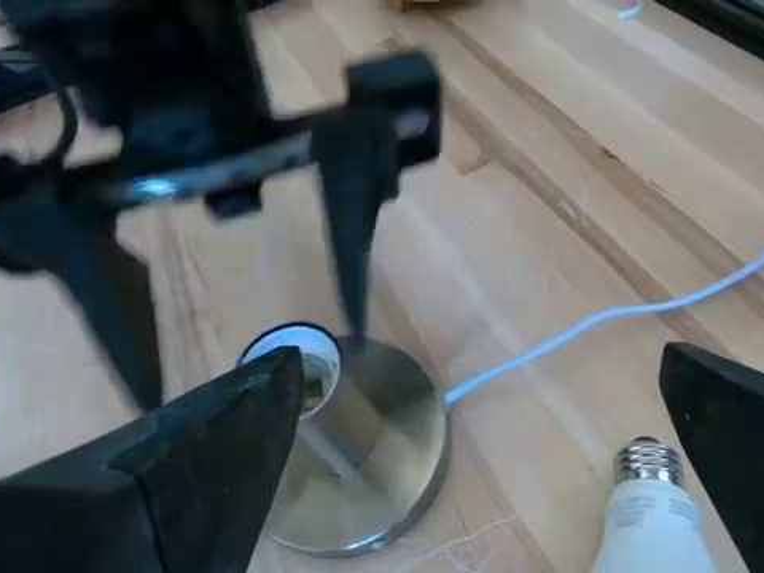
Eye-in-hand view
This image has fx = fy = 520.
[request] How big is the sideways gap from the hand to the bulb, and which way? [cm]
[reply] Right 6.2 centimeters
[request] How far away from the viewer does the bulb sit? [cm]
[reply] 17.3 centimeters
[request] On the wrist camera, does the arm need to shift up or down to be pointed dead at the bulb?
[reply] Down
